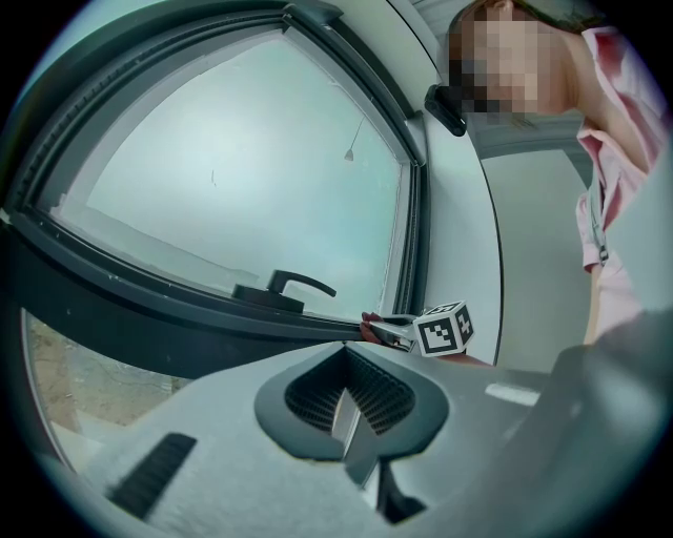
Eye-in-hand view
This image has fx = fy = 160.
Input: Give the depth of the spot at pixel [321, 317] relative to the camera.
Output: From the look of it, the spot at pixel [321, 317] is 29.1 centimetres from the camera.
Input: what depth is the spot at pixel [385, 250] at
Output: In camera coordinates, the spot at pixel [385, 250] has a depth of 54.8 centimetres.
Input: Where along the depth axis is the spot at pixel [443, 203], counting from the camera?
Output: Measured from the camera, the spot at pixel [443, 203] is 58.2 centimetres away.
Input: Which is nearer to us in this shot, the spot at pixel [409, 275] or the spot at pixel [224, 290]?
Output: In this photo, of the spot at pixel [409, 275] and the spot at pixel [224, 290], the one closer to the camera is the spot at pixel [224, 290].
